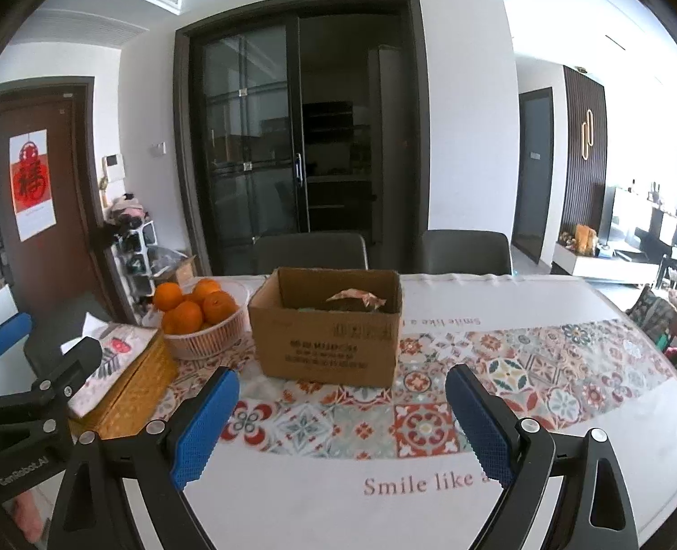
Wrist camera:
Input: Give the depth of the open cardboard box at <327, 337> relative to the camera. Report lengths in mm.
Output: 401 mm
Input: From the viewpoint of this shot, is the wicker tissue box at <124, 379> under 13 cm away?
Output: no
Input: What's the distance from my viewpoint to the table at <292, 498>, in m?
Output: 0.262 m
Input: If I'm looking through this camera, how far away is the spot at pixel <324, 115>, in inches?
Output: 62.6 in
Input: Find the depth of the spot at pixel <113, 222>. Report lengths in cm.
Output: 141.6 cm
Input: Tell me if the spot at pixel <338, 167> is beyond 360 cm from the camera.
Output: no
